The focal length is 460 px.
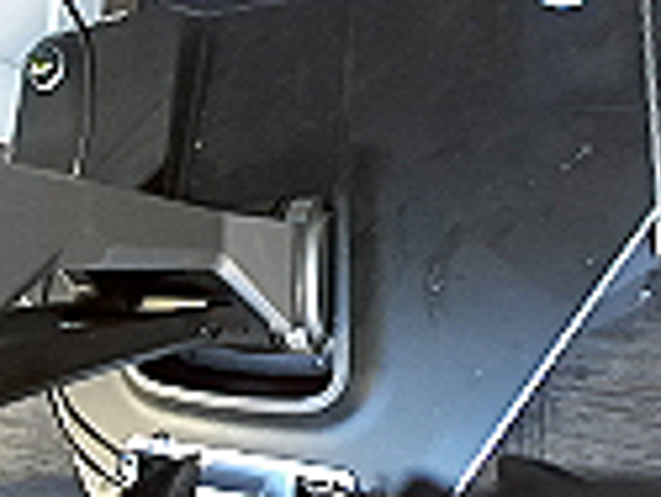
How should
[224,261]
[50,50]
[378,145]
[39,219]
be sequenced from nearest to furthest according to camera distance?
[39,219] < [224,261] < [378,145] < [50,50]

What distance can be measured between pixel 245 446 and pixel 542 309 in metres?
0.27

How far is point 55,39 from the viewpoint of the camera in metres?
0.52

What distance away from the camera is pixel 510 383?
36.4 centimetres

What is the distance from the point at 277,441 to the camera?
1.295 ft

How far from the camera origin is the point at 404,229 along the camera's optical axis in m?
0.40

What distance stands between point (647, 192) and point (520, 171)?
85mm

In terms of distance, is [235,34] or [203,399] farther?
[235,34]

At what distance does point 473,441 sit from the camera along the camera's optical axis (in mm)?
363

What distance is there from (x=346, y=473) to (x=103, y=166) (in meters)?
0.39

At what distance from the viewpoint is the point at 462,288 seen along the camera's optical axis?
1.255ft

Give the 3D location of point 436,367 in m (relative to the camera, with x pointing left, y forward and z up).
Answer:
(-0.082, 0.377, -0.094)

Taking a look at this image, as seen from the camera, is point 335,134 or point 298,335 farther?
point 335,134

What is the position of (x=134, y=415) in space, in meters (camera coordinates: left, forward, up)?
(0.190, 0.428, -0.163)

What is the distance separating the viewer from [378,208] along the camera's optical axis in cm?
40.7

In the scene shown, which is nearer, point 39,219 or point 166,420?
point 39,219

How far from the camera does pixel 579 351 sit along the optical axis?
0.61 m

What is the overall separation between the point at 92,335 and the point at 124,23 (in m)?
0.47

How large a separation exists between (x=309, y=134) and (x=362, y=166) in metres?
0.08

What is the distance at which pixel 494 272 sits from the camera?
0.38 meters

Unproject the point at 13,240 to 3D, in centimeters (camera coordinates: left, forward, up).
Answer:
(9.3, 12.5, 0.2)

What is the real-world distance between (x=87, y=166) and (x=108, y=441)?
0.29 m

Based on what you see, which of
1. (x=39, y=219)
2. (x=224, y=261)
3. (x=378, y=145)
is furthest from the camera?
(x=378, y=145)
